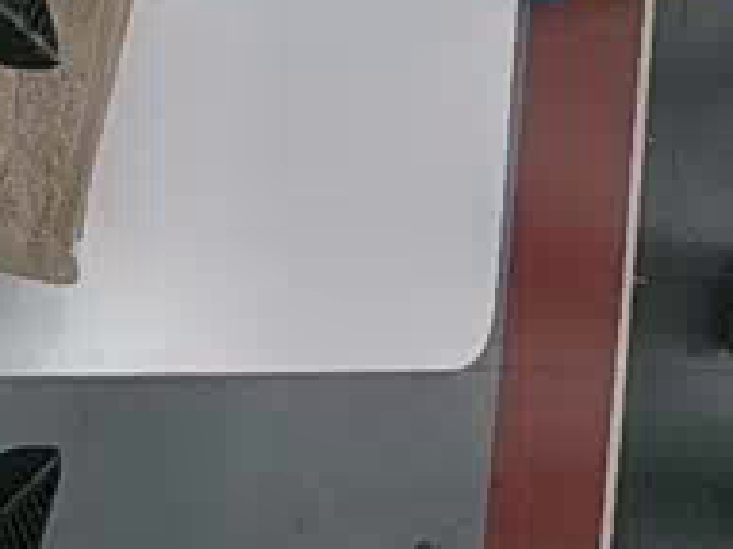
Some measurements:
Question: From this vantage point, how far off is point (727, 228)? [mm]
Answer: 3976 mm

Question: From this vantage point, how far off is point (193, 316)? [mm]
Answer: 316 mm

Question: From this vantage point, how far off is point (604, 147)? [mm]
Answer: 2699 mm

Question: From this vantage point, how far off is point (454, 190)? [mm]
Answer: 456 mm

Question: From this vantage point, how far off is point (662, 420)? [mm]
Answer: 3319 mm

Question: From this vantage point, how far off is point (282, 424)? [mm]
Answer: 1515 mm

